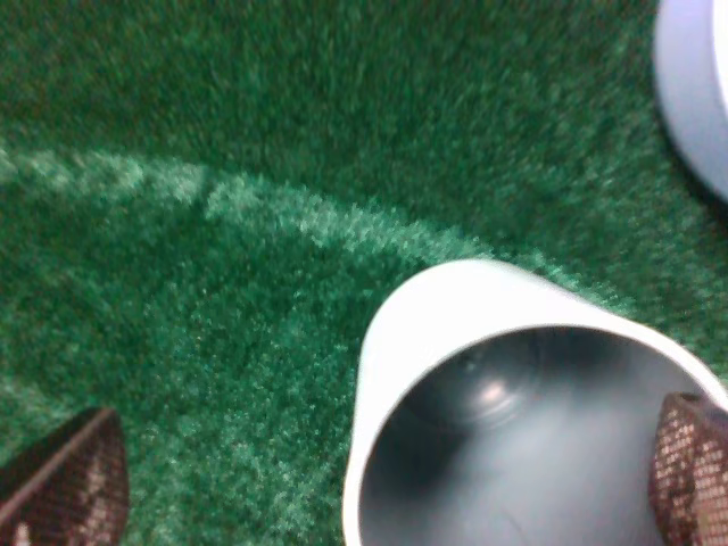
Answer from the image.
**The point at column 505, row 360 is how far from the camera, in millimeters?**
215 millimeters

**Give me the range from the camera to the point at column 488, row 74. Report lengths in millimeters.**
207 millimeters

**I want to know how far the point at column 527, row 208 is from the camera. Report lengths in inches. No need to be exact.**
8 inches

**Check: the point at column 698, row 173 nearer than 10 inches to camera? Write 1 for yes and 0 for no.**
1

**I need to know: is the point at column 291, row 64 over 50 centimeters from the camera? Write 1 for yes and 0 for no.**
0

